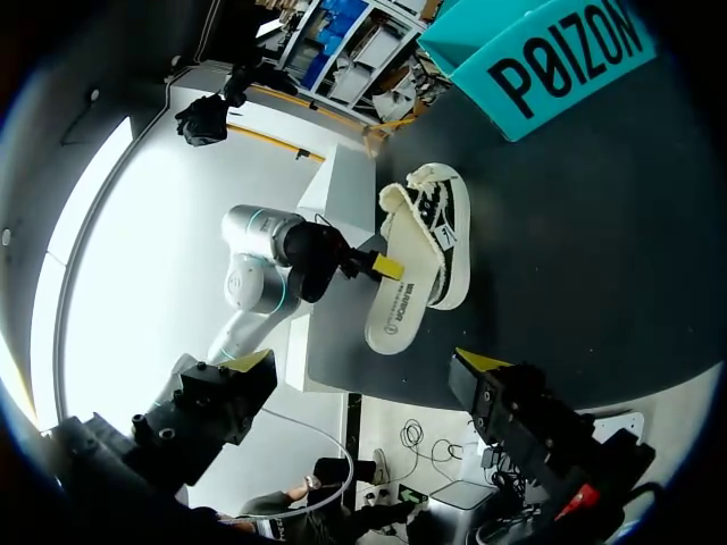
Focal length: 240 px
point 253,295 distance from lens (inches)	15.1
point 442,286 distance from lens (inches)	11.9
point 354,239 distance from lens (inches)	24.5
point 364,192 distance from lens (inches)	24.9
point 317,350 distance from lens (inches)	28.9
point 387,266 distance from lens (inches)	12.2
